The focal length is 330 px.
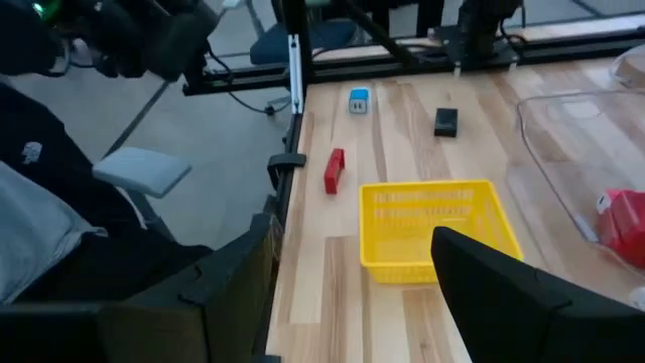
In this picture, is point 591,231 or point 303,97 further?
point 303,97

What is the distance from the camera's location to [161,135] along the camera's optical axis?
2339 mm

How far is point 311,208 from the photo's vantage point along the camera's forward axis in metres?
0.461

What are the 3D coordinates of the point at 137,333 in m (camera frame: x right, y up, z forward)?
(-0.024, -0.019, 0.041)

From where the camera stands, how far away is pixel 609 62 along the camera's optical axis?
63.3cm

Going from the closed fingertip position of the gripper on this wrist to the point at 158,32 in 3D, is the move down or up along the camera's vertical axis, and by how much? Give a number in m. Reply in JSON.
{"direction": "up", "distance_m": 0.132}

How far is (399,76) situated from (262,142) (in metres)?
1.514

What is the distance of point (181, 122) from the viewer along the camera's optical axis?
243.0cm

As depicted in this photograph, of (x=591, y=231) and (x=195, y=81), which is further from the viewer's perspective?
(x=195, y=81)

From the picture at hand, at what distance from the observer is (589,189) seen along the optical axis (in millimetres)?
422

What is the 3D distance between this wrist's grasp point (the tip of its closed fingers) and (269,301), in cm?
29.0

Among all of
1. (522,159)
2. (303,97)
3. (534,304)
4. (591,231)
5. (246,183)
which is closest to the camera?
(534,304)

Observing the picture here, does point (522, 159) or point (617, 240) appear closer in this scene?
point (617, 240)

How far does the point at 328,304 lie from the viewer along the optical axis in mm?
354

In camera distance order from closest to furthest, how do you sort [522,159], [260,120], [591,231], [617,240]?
[617,240] < [591,231] < [522,159] < [260,120]

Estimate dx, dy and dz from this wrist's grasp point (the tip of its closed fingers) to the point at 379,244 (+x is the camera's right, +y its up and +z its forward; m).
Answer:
(0.058, -0.056, 0.292)

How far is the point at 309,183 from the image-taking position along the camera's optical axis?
0.498m

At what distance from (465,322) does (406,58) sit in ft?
2.208

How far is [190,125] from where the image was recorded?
2.387 metres

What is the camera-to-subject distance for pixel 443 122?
1.766ft

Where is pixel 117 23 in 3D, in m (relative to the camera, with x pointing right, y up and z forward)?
(-0.149, 0.115, 0.233)

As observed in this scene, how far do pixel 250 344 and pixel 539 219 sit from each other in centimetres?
42.5

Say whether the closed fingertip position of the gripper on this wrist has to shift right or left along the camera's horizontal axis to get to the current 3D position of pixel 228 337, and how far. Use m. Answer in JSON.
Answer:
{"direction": "left", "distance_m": 0.031}

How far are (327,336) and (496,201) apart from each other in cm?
23.1

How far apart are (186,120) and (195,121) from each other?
7.9 cm

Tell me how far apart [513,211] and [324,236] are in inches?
9.59

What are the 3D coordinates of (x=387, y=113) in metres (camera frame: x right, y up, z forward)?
(0.119, 0.130, 0.605)
